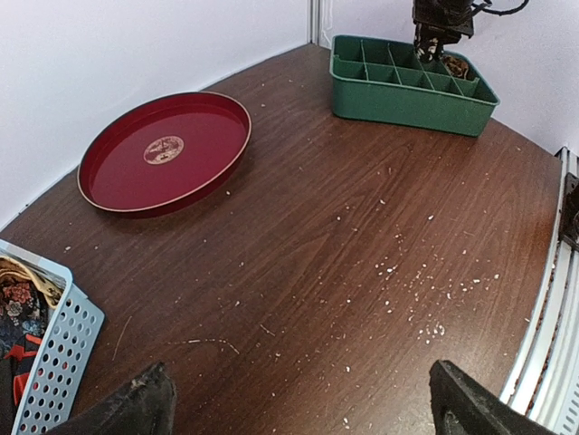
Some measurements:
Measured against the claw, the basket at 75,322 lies left.
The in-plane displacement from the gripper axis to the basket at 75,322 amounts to 23 cm to the left and 10 cm down.
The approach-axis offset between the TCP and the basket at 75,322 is 11 cm.
